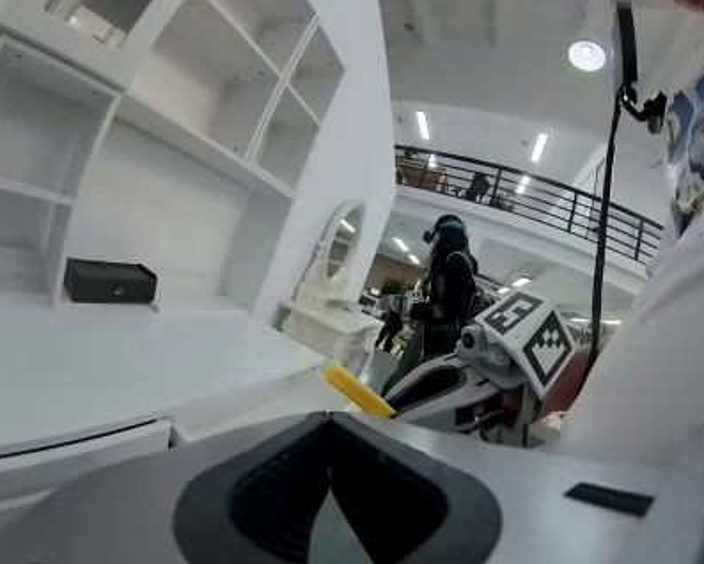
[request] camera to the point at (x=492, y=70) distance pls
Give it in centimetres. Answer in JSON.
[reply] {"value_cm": 369.8}
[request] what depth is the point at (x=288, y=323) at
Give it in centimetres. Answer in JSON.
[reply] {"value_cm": 156.7}
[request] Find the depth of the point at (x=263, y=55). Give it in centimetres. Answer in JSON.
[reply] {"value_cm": 61.6}
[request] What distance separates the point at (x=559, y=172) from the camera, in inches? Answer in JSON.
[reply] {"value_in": 183.6}
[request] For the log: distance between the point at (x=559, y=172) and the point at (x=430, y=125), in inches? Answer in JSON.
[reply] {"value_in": 114.2}
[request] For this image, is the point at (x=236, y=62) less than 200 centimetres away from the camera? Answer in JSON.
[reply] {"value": true}
